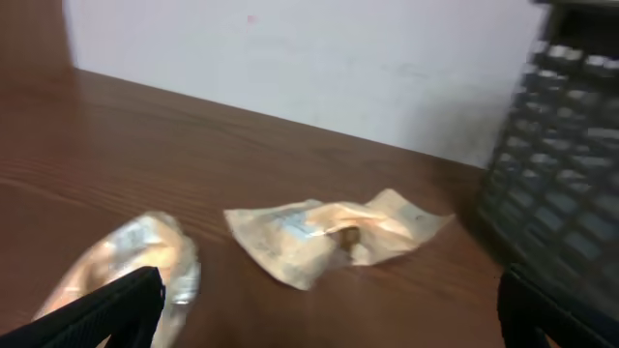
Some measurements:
If I'm looking through this camera, how far away is the point at (415, 102)?
(A) 57.4 cm
(B) 30.5 cm
A
How far into the scene is the point at (145, 269), counting from the camera?
(A) 8.7 cm
(B) 4.0 cm
A
Is the point at (483, 133) out past 100 cm from the camera?
(A) Yes
(B) No
B
i need the depth for the point at (402, 58)
(A) 84.2 cm
(B) 34.5 cm
(C) 53.9 cm
C
Let me know how far beyond the point at (604, 181) the point at (312, 93) sits along the viewing direction.
(A) 10.3 cm
(B) 14.9 cm
(C) 30.9 cm
(D) 21.4 cm
C
Using depth, how far is the point at (516, 65) from the point at (145, 269)?
(A) 61.4 cm
(B) 36.0 cm
A
The point at (516, 65) — depth?
(A) 113.1 cm
(B) 76.5 cm
(C) 51.7 cm
C
